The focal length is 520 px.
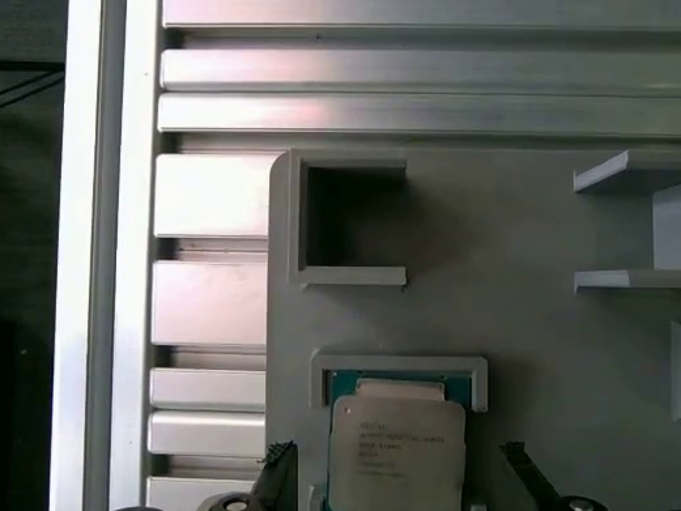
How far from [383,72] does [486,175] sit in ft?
0.179

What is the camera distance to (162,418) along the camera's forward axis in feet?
0.637

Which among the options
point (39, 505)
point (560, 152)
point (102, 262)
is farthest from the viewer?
point (39, 505)

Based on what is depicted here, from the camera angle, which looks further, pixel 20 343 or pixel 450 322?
pixel 20 343

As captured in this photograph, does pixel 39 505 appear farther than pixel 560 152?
Yes

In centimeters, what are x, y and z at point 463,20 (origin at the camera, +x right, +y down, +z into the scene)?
(4.6, -8.7, 18.9)

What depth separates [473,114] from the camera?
18.8 cm

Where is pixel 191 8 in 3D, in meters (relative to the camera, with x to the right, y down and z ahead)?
(-0.056, -0.094, 0.198)

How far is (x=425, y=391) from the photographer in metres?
0.166

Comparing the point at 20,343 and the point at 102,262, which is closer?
the point at 102,262

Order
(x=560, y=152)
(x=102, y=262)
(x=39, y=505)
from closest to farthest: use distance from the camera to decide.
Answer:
(x=560, y=152)
(x=102, y=262)
(x=39, y=505)

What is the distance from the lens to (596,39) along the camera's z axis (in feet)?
0.613

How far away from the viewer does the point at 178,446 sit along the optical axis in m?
0.193

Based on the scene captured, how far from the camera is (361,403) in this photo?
6.55 inches

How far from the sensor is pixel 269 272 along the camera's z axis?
18.6 centimetres

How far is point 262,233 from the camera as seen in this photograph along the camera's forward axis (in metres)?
0.193

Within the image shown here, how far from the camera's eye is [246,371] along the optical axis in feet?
0.632

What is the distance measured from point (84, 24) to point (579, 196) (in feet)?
0.642

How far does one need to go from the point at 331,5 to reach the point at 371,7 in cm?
1.5

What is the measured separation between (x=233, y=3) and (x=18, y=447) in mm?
1164

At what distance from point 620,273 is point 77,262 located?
0.186 meters

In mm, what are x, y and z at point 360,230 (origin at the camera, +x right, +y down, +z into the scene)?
(7, -9, 183)

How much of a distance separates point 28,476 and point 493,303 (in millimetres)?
1194
